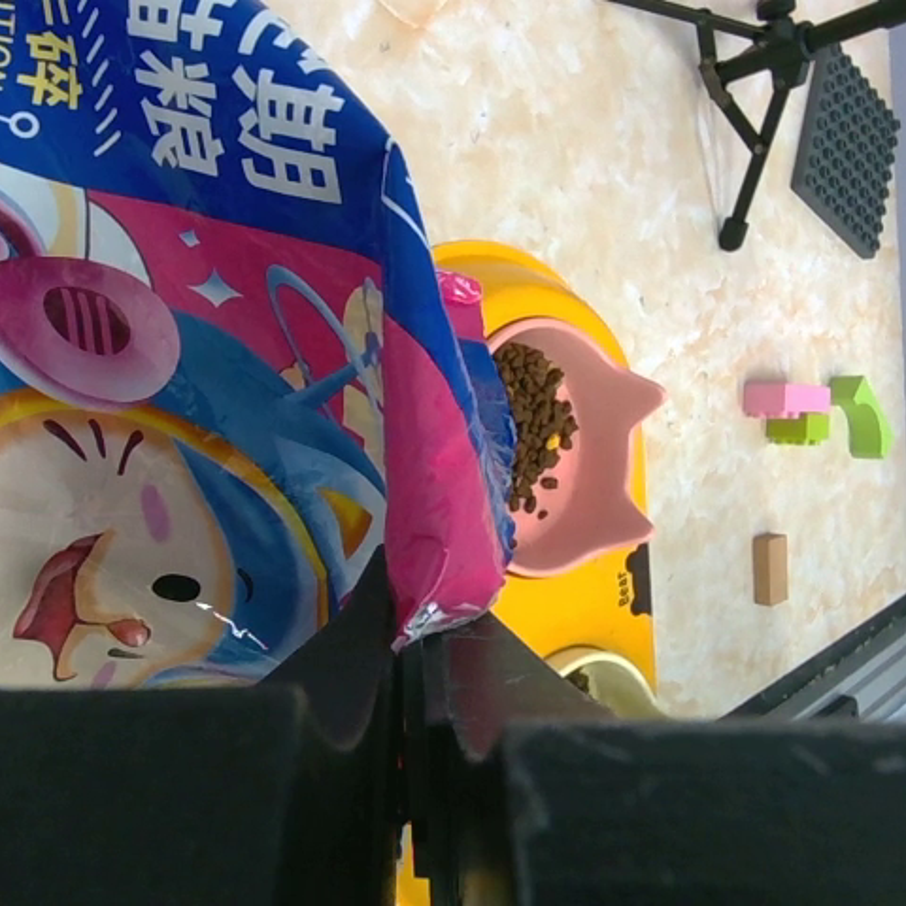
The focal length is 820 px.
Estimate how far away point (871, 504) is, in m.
0.719
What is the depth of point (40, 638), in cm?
16.5
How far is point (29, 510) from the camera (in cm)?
16.7
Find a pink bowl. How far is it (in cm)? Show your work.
Location: (595, 523)
Edges: (572, 327), (593, 555)
Span in the image = √((593 − 572)² + (555 − 327)²) = 229 px
Real span ≈ 11.8 cm
Distance = focal length × real span / span in the image = 820 × 11.8 / 229 = 42.3 cm
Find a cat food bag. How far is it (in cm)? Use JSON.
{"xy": [51, 382], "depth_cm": 16.9}
